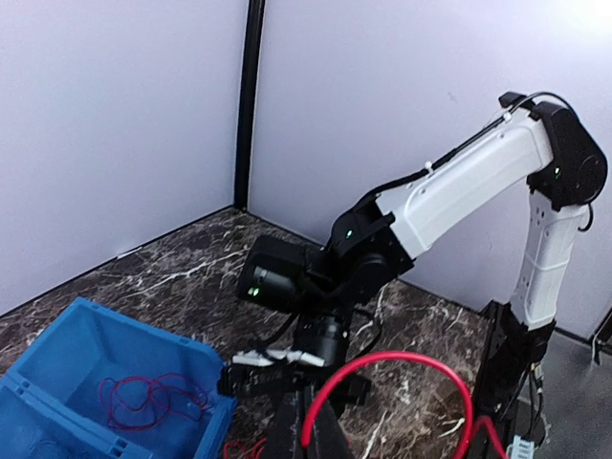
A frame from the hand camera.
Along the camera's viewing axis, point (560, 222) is 28 centimetres out.
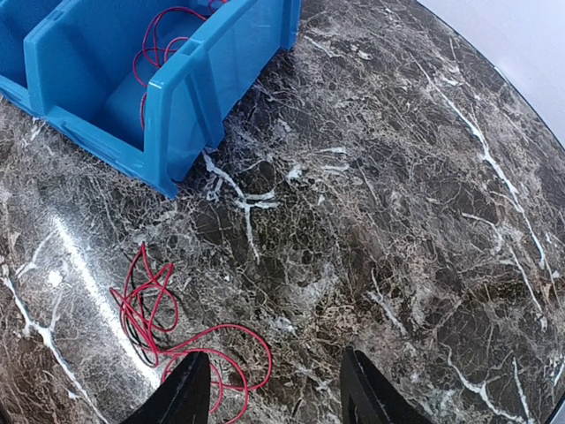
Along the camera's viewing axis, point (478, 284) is 22 centimetres out.
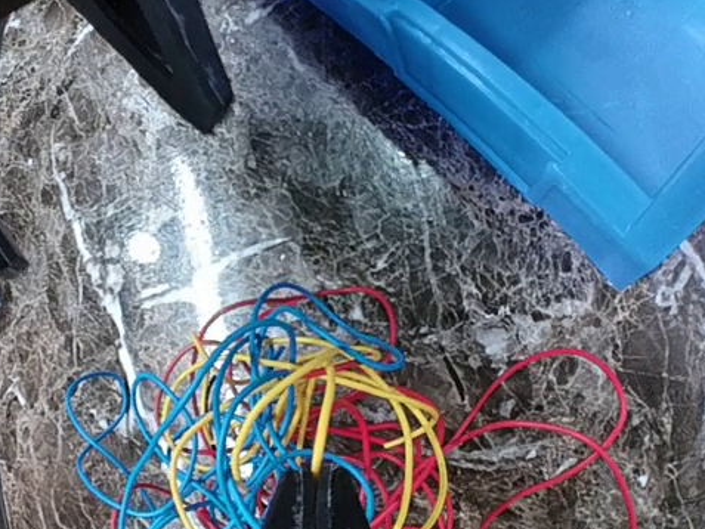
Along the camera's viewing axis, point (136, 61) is 11 centimetres out.
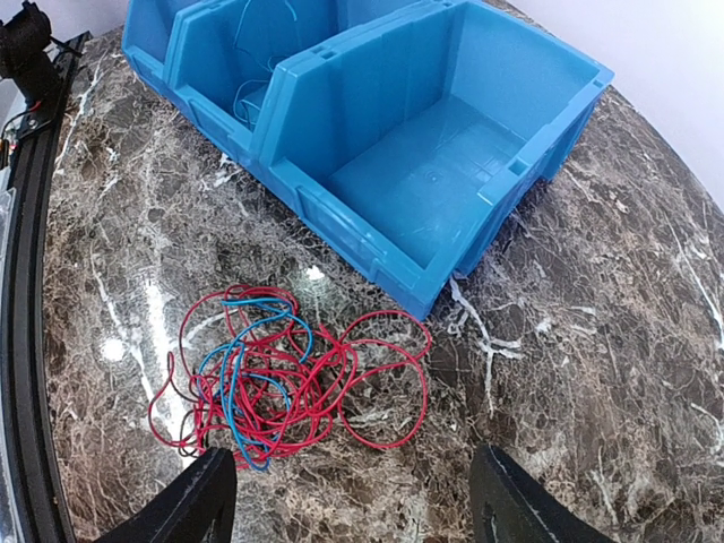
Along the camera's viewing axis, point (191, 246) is 29 centimetres out.
